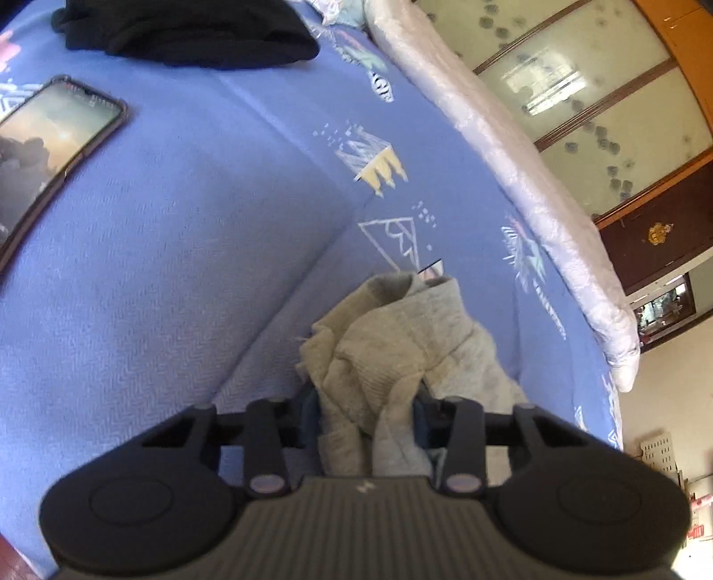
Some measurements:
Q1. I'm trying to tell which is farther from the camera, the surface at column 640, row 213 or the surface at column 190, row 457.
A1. surface at column 640, row 213

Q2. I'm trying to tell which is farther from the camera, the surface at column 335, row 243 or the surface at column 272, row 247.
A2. surface at column 335, row 243

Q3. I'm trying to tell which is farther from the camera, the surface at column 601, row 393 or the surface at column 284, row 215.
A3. surface at column 601, row 393

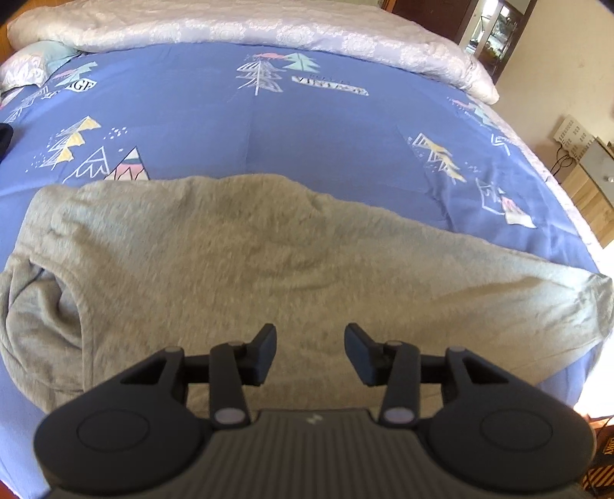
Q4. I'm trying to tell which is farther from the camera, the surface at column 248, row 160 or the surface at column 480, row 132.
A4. surface at column 480, row 132

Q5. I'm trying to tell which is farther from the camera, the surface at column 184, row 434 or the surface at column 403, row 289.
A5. surface at column 403, row 289

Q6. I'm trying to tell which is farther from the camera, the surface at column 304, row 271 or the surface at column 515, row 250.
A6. surface at column 515, row 250

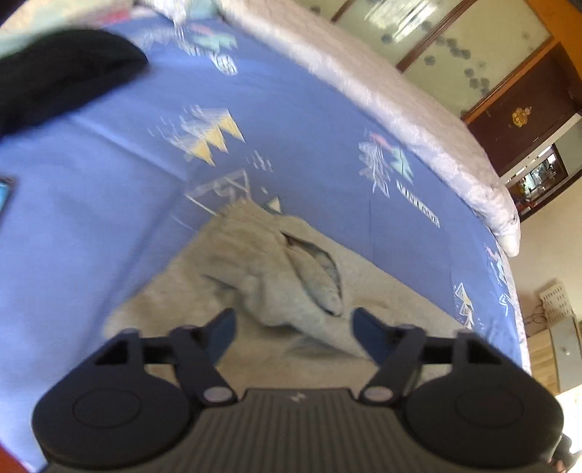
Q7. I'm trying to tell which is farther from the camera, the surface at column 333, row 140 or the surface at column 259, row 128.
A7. surface at column 333, row 140

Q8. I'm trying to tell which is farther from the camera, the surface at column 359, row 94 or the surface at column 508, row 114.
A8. surface at column 508, row 114

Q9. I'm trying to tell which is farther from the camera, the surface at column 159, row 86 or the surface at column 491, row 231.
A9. surface at column 491, row 231

